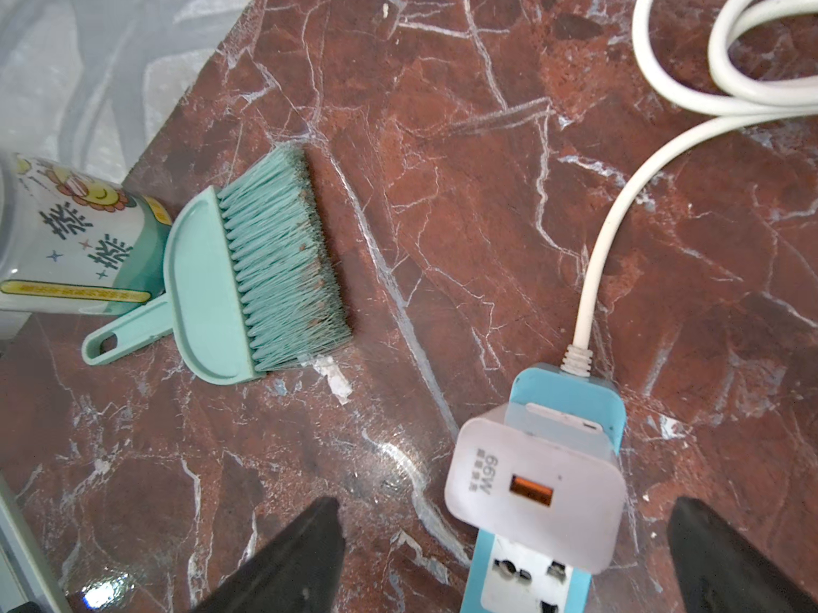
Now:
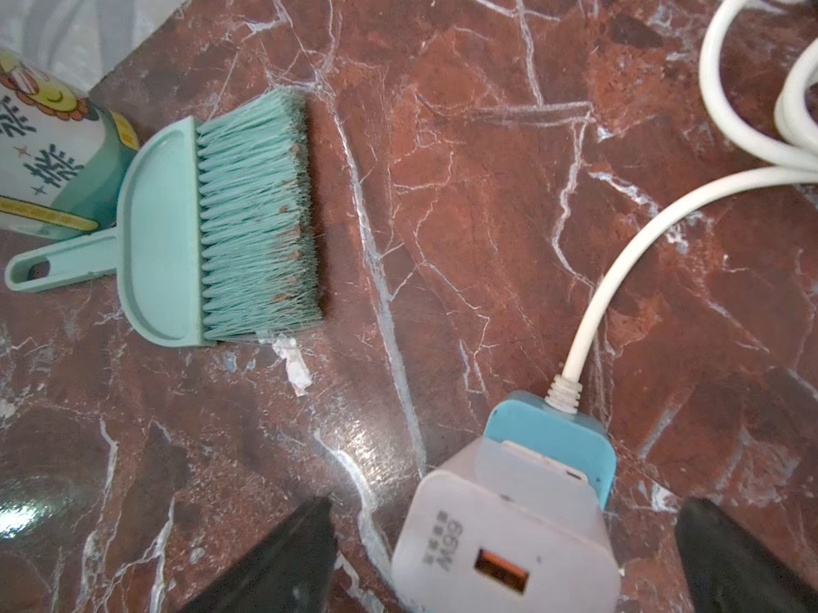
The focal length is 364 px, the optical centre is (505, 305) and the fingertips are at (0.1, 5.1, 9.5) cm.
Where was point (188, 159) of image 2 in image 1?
[215, 222]
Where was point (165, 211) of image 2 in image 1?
[204, 271]
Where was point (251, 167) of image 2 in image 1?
[269, 218]
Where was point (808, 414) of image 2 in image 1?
[786, 327]
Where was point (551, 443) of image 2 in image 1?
[567, 401]
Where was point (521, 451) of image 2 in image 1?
[542, 410]
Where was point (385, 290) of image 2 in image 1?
[400, 298]
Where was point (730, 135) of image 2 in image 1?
[671, 98]
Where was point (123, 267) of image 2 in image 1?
[177, 325]
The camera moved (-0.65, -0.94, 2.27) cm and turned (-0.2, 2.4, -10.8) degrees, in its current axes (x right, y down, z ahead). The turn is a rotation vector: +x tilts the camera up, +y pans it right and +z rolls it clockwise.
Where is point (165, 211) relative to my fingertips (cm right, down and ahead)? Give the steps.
In image 1: (204, 271)
Lens distortion: small
Without the rotation = (204, 271) rotated by (0.2, -2.4, 10.8) degrees = (190, 209)
Parallax in x = 190 - 165 = 25 px
Pixels from centre = 190 - 505 = -315 px
Depth = (focal length · move right - pixels from centre · move ahead) / parallax = (364 · (-0.65) - (-315) · 2.27) / 25 = (-236.6 - (-715.05)) / 25 = 478.45 / 25 = 19.1 cm
Right of the camera ≈ -17.9 cm
Down from the camera ≈ -4.6 cm
From the fingertips = (right, down, depth) - fingertips = (-17.9, -4.6, 19.1) - (0.1, 5.1, 9.5) = (-18.0, -9.7, 9.6) cm
Is that point where the fingertips would close? no
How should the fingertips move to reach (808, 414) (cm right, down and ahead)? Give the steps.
In image 1: (786, 327)
Lens distortion: small
Without the rotation = (786, 327) rotated by (0.2, -2.4, 10.8) degrees = (754, 374)
Parallax in x = 754 - 808 = -54 px
Pixels from centre = 754 - 505 = 249 px
Depth = (focal length · move right - pixels from centre · move ahead) / parallax = (364 · (-0.65) - 249 · 2.27) / (-54) = (-236.6 - 565.23) / (-54) = -801.83 / (-54) = 14.8 cm
Right of the camera ≈ 12.3 cm
Down from the camera ≈ 4.2 cm
From the fingertips = (right, down, depth) - fingertips = (12.3, 4.2, 14.8) - (0.1, 5.1, 9.5) = (12.2, -0.9, 5.3) cm
Is that point where the fingertips would close? no
